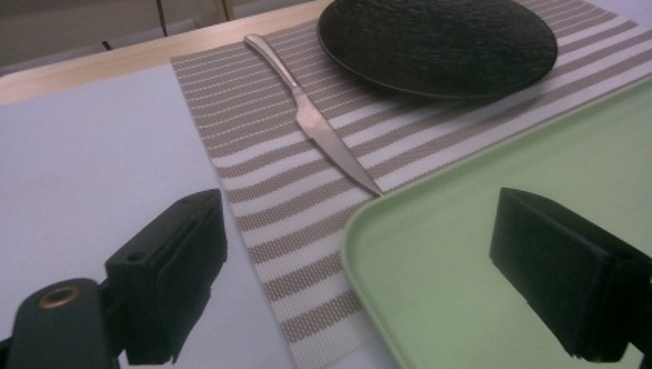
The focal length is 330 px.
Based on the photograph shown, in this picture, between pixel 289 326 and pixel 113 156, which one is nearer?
pixel 289 326

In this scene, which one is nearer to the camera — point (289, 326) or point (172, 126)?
point (289, 326)

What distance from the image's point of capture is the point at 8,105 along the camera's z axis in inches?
10.68

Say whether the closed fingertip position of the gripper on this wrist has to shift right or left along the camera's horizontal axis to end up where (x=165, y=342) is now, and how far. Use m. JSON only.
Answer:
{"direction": "left", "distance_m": 0.042}

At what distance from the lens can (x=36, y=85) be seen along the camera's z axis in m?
0.320

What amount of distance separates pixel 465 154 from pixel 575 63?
0.173 m

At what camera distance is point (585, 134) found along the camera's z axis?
24.2cm

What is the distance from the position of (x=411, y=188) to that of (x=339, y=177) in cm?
4.8

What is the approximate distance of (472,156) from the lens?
21.7cm

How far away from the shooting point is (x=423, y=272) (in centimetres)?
17.8

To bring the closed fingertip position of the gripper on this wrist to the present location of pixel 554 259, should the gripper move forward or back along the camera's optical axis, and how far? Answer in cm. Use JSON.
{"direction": "back", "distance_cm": 3.9}

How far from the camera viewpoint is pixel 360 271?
0.585ft

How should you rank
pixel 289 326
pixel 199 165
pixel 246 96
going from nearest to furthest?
pixel 289 326 → pixel 199 165 → pixel 246 96

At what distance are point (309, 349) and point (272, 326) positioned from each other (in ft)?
0.070

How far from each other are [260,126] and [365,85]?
0.098m

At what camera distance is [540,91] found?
0.277 meters

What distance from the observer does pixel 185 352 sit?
0.156 meters

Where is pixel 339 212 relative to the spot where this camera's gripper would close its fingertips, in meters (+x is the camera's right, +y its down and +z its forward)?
(-0.002, 0.010, 0.091)

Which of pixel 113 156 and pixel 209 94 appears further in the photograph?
pixel 209 94

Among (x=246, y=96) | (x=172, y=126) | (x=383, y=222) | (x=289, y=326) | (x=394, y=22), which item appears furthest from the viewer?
(x=394, y=22)

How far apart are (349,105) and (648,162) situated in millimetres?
211

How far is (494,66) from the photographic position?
28.3 cm

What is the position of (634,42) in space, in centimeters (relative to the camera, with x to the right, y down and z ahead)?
(30.3, -14.0, 32.6)

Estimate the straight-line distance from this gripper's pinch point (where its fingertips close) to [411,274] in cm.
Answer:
8.4

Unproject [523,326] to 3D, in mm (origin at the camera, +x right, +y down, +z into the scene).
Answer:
(96, 69, 161)

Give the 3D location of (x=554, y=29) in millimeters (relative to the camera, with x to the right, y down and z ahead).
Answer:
(234, -159, 340)

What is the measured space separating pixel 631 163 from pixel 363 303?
0.701 ft
